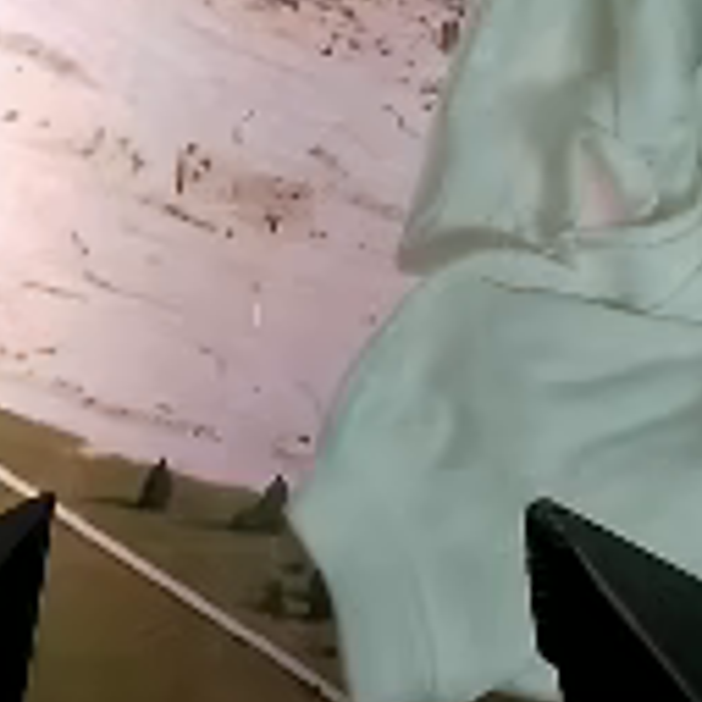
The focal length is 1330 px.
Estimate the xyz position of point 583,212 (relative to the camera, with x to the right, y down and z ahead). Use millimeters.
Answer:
(74, -45, 431)

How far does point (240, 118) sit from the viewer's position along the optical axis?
0.344 meters

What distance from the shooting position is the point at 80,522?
342 mm

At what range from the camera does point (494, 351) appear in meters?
0.416

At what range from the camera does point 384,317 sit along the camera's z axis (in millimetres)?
387

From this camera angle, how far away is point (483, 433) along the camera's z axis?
0.416 meters

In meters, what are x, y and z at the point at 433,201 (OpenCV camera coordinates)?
(0.024, -0.044, 0.390)

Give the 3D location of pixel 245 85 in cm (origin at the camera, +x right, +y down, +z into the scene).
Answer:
(-2.7, -6.9, 34.4)

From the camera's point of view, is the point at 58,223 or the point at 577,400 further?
the point at 577,400

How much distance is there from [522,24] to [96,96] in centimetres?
14.4

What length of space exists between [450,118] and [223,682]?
6.95 inches

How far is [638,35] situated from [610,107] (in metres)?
0.026

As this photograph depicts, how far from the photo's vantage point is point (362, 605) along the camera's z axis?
1.310 feet

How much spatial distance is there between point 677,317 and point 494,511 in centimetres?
10.6

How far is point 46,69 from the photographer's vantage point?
30.9cm

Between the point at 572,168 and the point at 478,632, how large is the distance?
14.9 cm

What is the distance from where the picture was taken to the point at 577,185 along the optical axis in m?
0.427

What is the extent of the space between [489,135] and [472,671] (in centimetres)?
16.6

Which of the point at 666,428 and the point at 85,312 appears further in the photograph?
the point at 666,428

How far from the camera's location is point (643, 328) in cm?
45.7

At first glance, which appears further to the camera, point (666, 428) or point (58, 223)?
point (666, 428)
